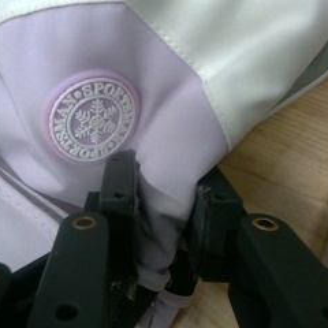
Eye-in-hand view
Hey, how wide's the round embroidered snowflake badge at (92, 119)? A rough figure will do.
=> 1 inch
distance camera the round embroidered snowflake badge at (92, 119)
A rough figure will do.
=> 3 inches
